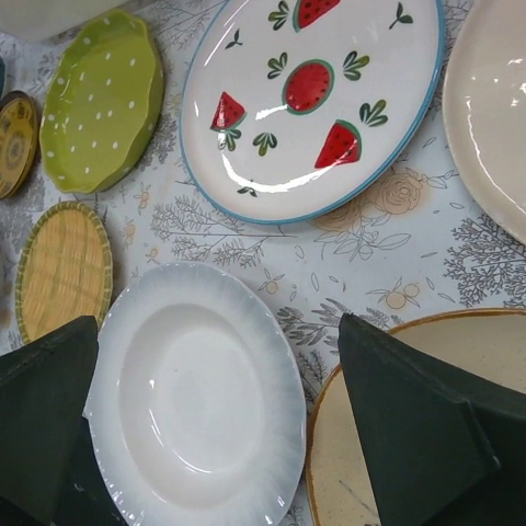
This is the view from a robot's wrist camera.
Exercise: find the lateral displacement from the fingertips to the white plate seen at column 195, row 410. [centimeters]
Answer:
1.9 centimeters to the left.
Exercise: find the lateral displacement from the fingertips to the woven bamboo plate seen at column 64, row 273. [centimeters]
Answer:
17.4 centimeters to the left.
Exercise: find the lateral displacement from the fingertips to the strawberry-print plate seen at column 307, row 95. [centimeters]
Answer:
6.2 centimeters to the right.
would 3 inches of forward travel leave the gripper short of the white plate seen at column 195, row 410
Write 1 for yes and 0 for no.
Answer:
0
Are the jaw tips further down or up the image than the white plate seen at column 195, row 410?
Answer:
Up.
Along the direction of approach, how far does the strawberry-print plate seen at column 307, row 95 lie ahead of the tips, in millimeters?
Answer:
210 millimeters.
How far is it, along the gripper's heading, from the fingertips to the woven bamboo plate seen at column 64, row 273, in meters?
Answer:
0.218 meters.
